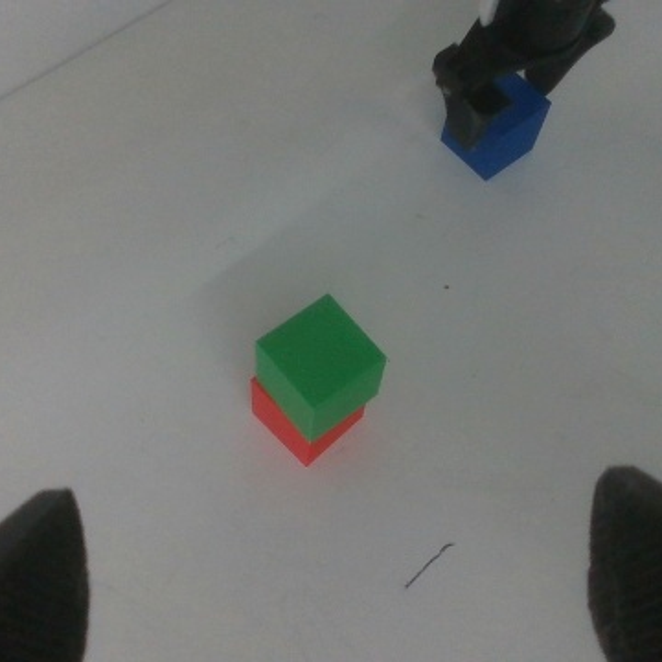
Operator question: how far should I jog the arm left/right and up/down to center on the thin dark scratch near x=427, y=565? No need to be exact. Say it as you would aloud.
right by two inches; down by nine inches
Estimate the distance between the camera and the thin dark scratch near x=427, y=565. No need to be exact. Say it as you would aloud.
nineteen inches
